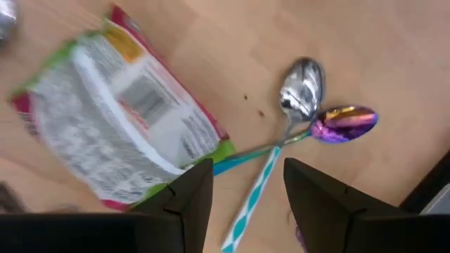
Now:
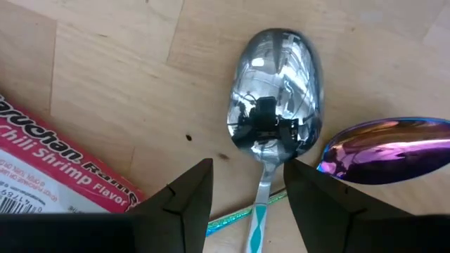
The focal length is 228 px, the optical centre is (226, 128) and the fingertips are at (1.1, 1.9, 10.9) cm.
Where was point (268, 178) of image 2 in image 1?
[289, 130]
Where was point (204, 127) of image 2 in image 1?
[257, 94]
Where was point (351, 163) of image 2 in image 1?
[331, 126]
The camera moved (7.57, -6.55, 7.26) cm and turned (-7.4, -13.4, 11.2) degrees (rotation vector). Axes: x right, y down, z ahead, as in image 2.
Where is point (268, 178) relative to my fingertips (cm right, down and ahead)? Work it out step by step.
Same point in image 1: (289, 130)
Lens distortion: small
Without the rotation = (289, 130) rotated by (7.4, 13.4, -11.2) degrees = (348, 80)
Disparity in y = 80 - 178 = -98 px
Pixels from centre = 80 - 128 = -48 px
Depth = (focal length × move down - pixels from centre × move ahead) / disparity = (228 × (-6.55) - (-48) × 7.26) / (-98) = (-1493.4 - (-348.48)) / (-98) = -1144.92 / (-98) = 11.7 cm
Right of the camera = (x - centre x) × depth / focal length = (268 - 226) × 11.7 / 228 = 2.2 cm
Down from the camera = (y - centre y) × depth / focal length = (178 - 128) × 11.7 / 228 = 2.6 cm
Offset = (right, down, depth) - fingertips = (2.2, 2.6, 11.7) - (1.1, 1.9, 10.9) = (1.1, 0.7, 0.8) cm
Between the fingers? yes
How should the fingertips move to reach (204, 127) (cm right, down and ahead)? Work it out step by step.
Same point in image 1: (257, 94)
Lens distortion: small
Without the rotation = (257, 94) rotated by (7.4, 13.4, -11.2) degrees = (305, 49)
Disparity in x = 305 - 204 = 101 px
Pixels from centre = 305 - 226 = 79 px
Depth = (focal length × move right - pixels from centre × move ahead) / disparity = (228 × 7.57 - 79 × 7.26) / 101 = (1725.96 - 573.54) / 101 = 1152.42 / 101 = 11.4 cm
Right of the camera = (x - centre x) × depth / focal length = (204 - 226) × 11.4 / 228 = -1.1 cm
Down from the camera = (y - centre y) × depth / focal length = (127 - 128) × 11.4 / 228 = -0.1 cm
Offset = (right, down, depth) - fingertips = (-1.1, -0.1, 11.4) - (1.1, 1.9, 10.9) = (-2.2, -2.0, 0.5) cm
Between the fingers? maybe
